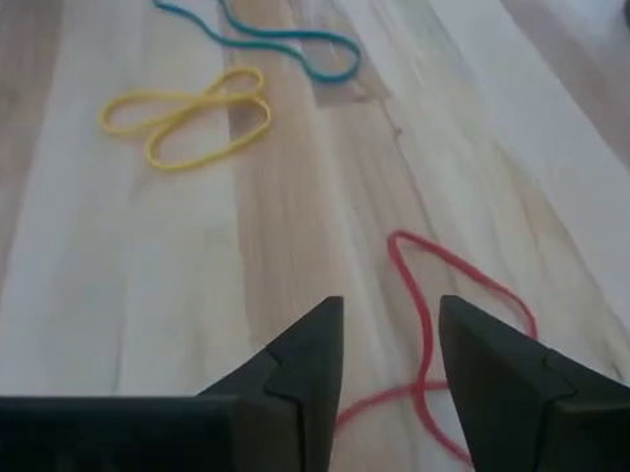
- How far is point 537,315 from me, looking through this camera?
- About 14.7 cm
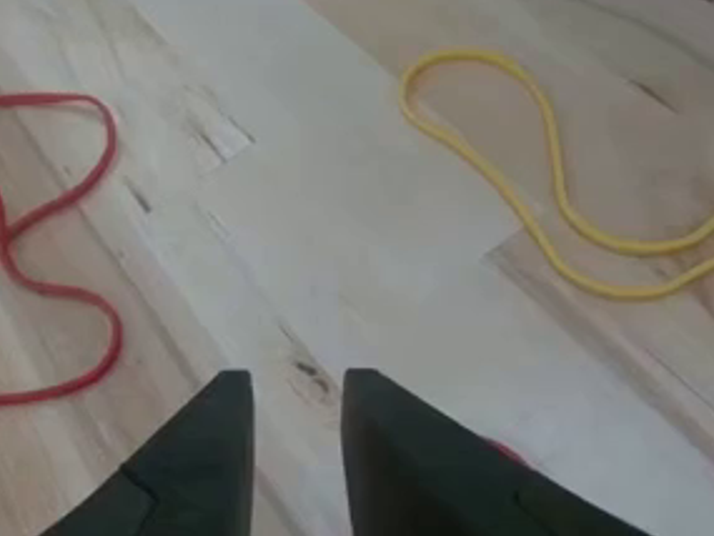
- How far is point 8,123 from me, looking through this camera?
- About 25.2 cm
